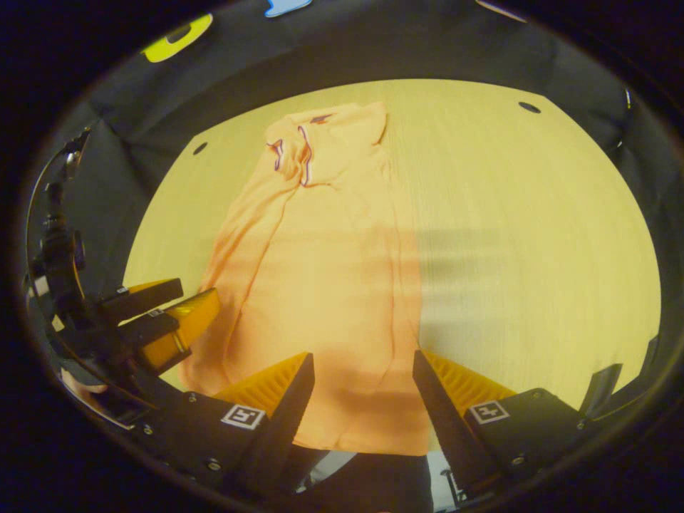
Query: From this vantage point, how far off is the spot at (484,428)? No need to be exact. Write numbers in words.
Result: Forty-seven millimetres
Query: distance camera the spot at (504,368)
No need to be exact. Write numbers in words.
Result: One hundred thirty-seven millimetres
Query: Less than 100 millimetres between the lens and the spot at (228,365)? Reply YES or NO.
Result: NO
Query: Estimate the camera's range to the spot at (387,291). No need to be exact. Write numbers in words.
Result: One hundred eighty-nine millimetres
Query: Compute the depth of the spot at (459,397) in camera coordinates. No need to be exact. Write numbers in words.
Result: Seventy-six millimetres
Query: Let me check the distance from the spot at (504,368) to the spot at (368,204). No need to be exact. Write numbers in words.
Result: Two hundred fifteen millimetres
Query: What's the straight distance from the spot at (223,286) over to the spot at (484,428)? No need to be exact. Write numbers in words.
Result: Two hundred sixty millimetres
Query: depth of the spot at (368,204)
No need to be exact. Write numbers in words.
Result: Two hundred thirty millimetres
